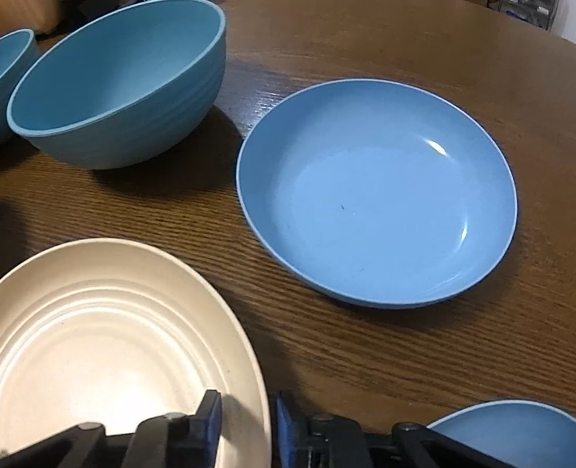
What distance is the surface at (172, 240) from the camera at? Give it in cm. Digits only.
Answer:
20.1
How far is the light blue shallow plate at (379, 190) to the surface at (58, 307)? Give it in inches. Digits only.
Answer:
6.7
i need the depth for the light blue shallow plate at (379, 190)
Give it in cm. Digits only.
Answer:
20.1
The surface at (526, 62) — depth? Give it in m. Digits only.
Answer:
0.278
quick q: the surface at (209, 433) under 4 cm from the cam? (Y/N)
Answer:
N
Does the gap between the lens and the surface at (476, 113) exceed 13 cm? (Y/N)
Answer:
Y
